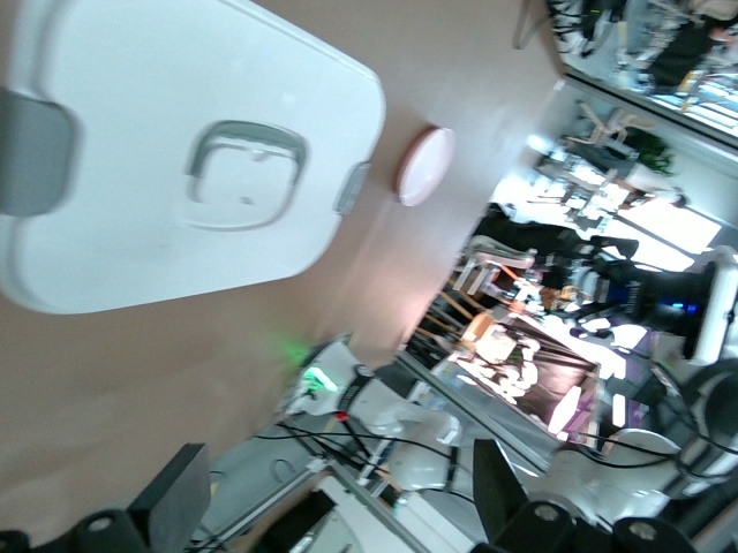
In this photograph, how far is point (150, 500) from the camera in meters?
0.12

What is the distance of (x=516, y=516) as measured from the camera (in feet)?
0.35

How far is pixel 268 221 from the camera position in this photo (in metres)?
0.43

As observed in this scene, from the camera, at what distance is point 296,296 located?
2.808ft

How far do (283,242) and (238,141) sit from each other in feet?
0.49

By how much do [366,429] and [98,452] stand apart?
0.61m

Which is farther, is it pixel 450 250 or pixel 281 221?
pixel 450 250

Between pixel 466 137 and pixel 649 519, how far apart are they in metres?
1.06

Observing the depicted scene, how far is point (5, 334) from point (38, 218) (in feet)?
0.91

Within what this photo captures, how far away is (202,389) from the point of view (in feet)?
2.56

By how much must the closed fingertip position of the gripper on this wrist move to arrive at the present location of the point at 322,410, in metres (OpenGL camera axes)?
(-0.116, -0.262, -0.957)

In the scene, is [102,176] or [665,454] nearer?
[102,176]

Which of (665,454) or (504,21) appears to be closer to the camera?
(665,454)

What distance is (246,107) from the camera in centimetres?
32.8

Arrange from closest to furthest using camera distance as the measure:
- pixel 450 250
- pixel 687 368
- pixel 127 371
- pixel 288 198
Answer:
pixel 288 198 → pixel 687 368 → pixel 127 371 → pixel 450 250

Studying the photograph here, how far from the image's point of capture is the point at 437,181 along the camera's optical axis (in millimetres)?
1074

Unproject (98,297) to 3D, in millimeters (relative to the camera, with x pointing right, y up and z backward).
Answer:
(-199, -12, -322)

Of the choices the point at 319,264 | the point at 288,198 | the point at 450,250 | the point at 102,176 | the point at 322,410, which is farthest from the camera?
the point at 450,250

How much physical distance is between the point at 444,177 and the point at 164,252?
0.86 meters

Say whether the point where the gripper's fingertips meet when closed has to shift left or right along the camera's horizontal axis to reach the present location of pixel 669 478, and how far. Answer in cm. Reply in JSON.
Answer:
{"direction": "right", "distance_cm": 43.2}

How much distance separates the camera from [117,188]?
0.28 m

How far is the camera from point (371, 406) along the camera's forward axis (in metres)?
1.07

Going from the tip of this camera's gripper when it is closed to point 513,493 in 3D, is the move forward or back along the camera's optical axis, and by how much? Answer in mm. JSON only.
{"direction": "back", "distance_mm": 49}

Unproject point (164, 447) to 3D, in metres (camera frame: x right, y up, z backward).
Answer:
(-0.369, -0.294, -0.786)

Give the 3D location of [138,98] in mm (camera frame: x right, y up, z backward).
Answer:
(-140, 109, -265)

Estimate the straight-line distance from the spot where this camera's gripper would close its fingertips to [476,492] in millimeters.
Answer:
49

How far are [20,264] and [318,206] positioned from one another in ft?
0.92
